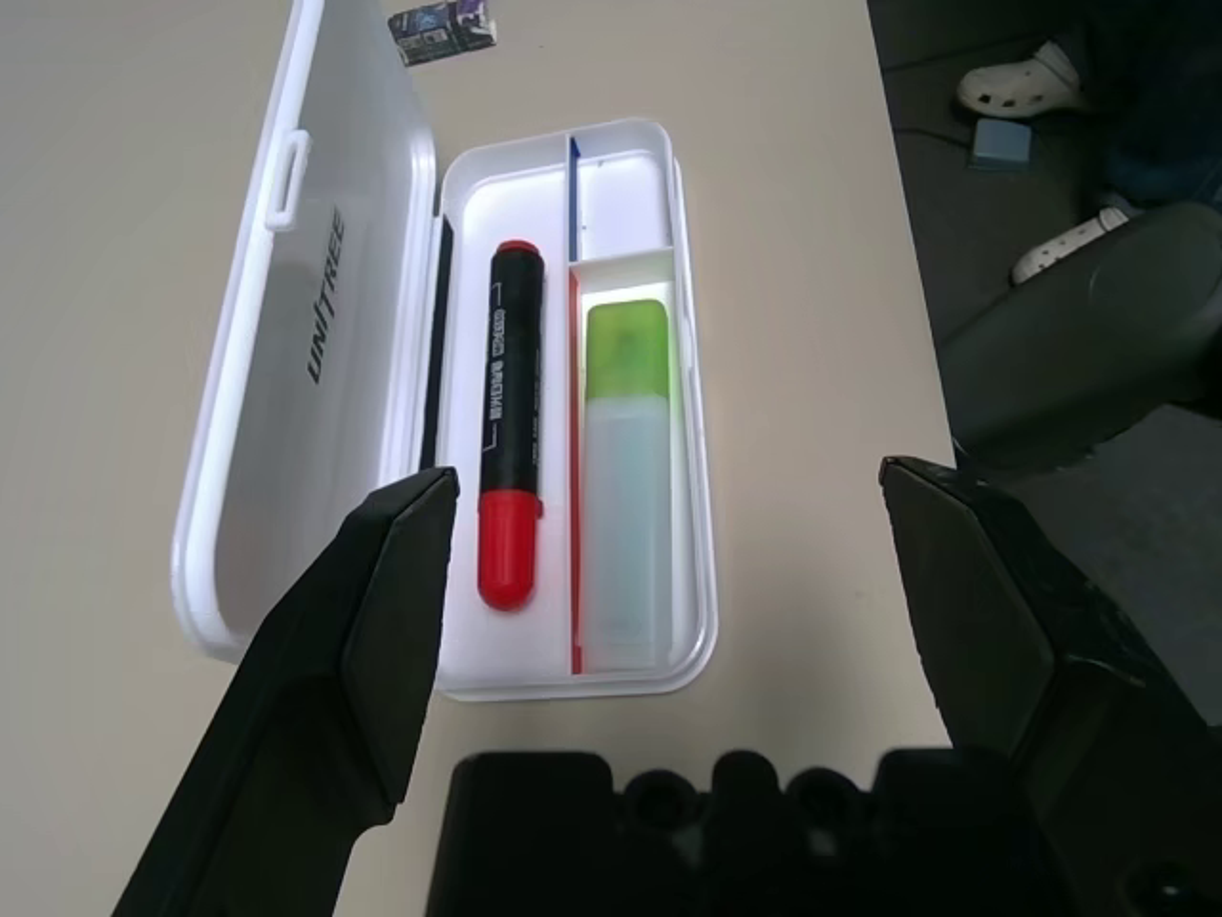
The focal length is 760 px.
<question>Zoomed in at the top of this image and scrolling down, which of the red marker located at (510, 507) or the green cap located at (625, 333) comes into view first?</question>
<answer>the green cap</answer>
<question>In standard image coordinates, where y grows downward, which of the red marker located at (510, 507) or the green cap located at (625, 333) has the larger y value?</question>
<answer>the red marker</answer>
